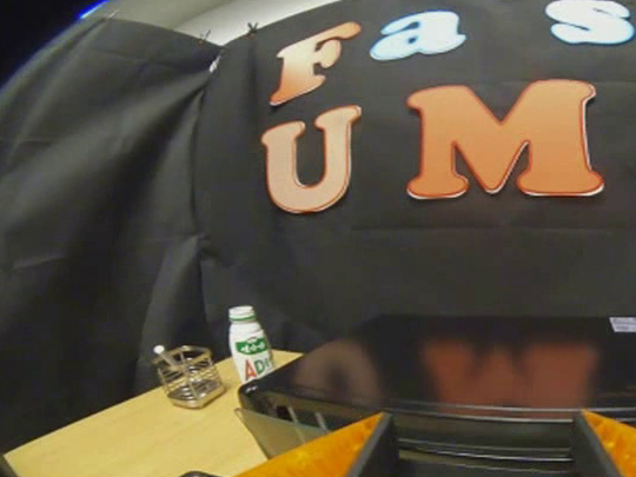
Is the green cap at 244,313 set back farther from the camera than the spot at pixel 201,232? (Y/N) N
Which is nearer to us in this shot, the spot at pixel 246,310 or the spot at pixel 312,339? the spot at pixel 246,310
Depth order question: does the spot at pixel 607,459 come after the spot at pixel 213,178 going away from the camera? (Y/N) N
